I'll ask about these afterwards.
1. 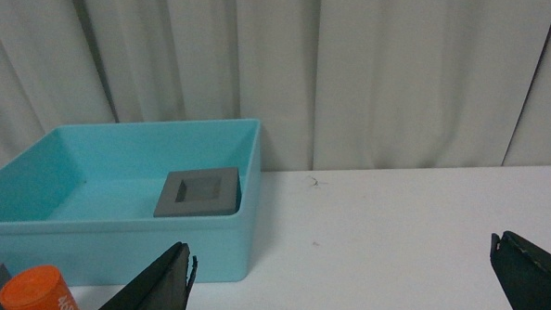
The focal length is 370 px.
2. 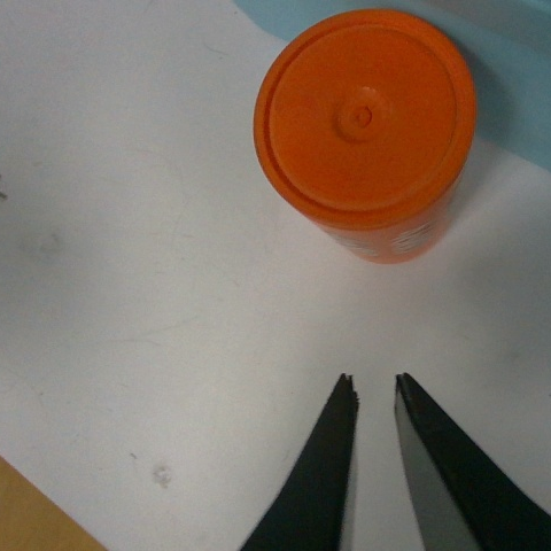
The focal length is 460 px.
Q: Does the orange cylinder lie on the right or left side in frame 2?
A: right
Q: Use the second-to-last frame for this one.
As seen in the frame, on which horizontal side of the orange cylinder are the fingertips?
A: right
